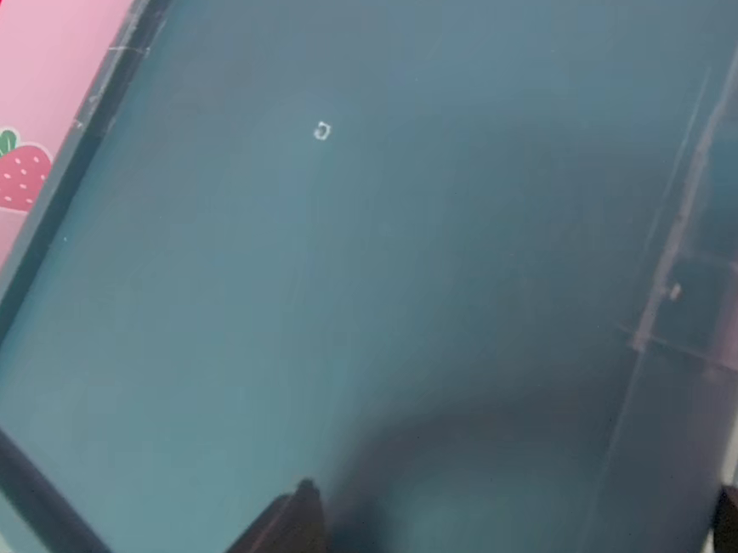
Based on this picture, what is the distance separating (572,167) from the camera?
10.0 centimetres

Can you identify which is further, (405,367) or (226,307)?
(226,307)

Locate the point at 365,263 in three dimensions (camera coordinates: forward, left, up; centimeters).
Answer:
(12.5, 0.0, 0.3)

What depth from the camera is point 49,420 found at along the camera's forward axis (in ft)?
0.568

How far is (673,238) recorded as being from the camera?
0.085 meters

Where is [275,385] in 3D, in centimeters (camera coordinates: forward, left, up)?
(13.1, 1.7, -2.0)

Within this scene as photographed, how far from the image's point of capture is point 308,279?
133 millimetres

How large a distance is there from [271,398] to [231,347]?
1.7 centimetres

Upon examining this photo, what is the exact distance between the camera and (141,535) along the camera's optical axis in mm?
144

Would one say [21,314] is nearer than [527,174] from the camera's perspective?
No

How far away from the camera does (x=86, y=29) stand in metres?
0.672

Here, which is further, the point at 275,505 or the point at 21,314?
the point at 21,314

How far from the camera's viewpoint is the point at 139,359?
15.9 centimetres

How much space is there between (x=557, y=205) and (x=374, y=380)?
0.048 metres

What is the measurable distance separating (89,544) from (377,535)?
0.236ft

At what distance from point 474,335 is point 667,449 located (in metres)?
0.038

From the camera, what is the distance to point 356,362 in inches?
4.77

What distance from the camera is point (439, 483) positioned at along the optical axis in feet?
0.354

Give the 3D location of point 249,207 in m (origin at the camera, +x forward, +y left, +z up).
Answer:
(0.149, 0.027, 0.016)

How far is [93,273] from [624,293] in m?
0.143

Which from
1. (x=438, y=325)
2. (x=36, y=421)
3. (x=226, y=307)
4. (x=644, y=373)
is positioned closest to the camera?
(x=644, y=373)

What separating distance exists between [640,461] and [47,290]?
16.6 centimetres

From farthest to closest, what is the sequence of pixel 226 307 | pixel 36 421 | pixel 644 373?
pixel 36 421, pixel 226 307, pixel 644 373
